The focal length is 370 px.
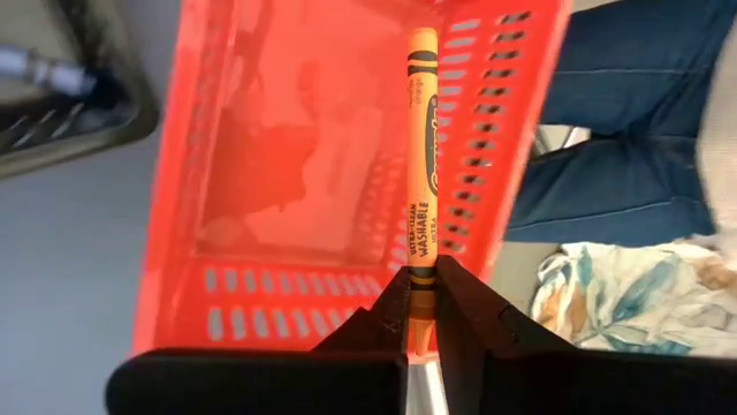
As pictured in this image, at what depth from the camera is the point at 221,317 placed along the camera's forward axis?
122mm

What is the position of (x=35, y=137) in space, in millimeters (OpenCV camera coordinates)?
(-78, -17, 85)

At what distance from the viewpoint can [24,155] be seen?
0.074 meters

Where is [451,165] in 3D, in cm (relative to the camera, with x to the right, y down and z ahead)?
(3.4, -2.0, 16.1)

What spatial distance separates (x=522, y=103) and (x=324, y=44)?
8.0 centimetres

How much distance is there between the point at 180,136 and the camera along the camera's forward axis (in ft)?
0.273

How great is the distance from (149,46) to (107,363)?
12.1 cm

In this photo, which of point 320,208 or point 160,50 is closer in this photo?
point 160,50

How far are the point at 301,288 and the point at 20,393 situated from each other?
0.347 feet

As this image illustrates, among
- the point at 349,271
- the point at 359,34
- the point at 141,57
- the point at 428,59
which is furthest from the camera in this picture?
the point at 349,271

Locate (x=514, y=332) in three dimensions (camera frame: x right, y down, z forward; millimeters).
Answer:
(24, 21, 64)

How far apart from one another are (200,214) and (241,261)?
0.025 metres

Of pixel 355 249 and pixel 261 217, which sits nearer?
pixel 261 217

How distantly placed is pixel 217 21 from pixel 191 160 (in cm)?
3.9

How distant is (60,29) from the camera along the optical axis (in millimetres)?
110

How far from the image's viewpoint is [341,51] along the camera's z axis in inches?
5.97

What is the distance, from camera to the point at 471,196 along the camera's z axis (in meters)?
0.151

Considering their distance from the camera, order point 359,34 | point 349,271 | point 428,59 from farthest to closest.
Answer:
point 349,271
point 359,34
point 428,59

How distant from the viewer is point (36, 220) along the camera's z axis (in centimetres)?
12.3

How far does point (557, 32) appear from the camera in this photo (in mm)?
129

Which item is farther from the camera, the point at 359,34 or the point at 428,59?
the point at 359,34

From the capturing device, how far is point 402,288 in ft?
0.274

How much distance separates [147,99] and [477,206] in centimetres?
11.6
